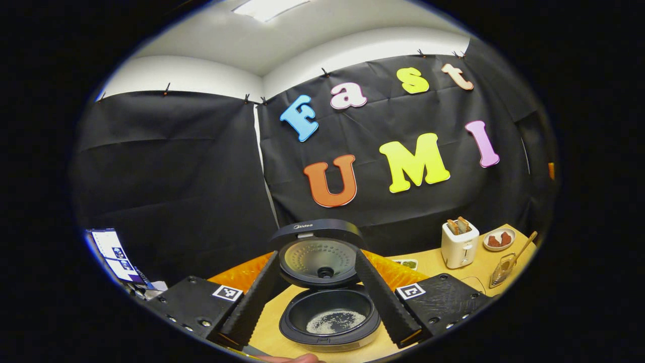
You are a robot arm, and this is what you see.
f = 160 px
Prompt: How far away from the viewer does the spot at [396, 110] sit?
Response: 30.2 in

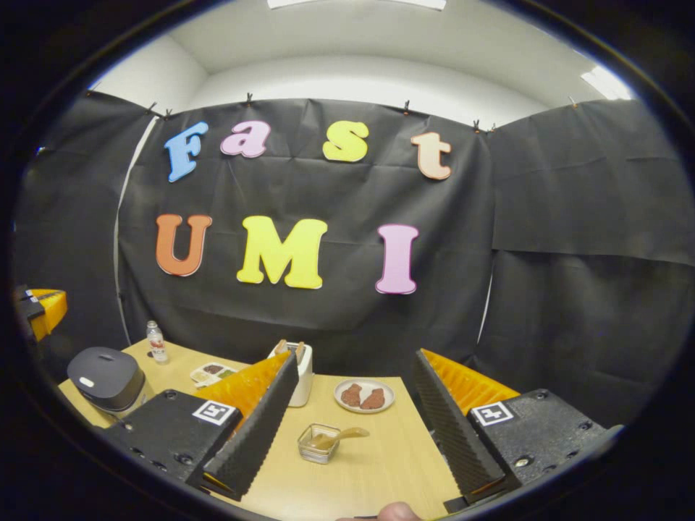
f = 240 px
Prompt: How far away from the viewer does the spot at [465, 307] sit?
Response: 36.1 in

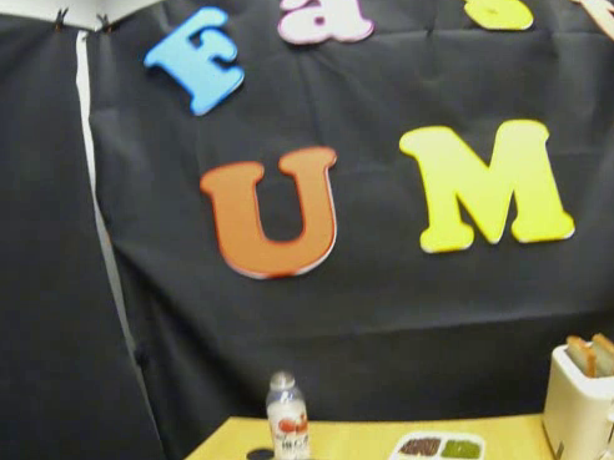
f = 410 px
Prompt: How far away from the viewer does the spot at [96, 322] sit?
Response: 34.9 in

